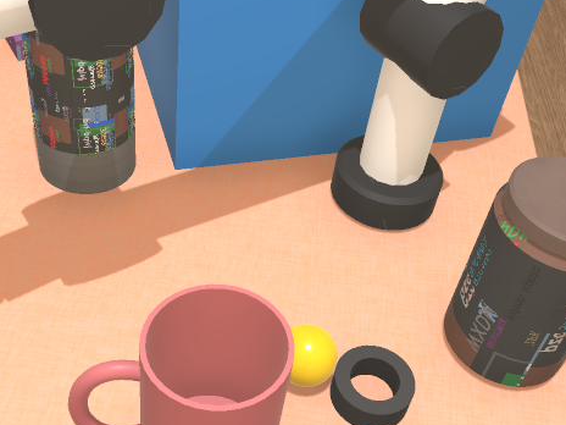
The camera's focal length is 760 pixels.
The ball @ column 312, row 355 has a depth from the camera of 46.1 cm.
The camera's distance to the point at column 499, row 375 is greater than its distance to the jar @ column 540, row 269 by 6.6 cm.
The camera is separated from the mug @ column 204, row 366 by 44.7 cm.
